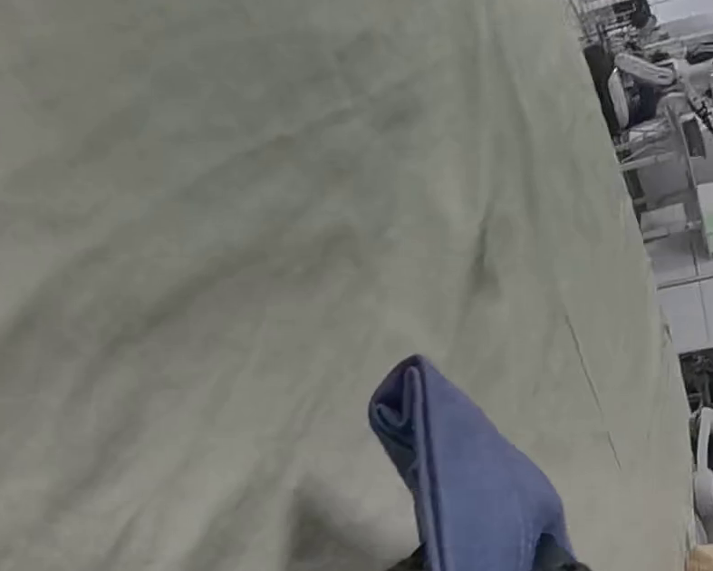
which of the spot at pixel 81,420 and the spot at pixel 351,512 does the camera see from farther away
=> spot at pixel 351,512
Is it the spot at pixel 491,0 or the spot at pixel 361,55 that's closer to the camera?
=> spot at pixel 361,55
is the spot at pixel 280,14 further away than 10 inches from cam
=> No
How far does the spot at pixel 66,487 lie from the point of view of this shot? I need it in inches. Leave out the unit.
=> 4.1
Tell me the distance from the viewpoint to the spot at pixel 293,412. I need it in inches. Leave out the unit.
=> 6.4
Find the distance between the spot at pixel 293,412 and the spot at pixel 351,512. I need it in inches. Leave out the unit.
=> 1.6
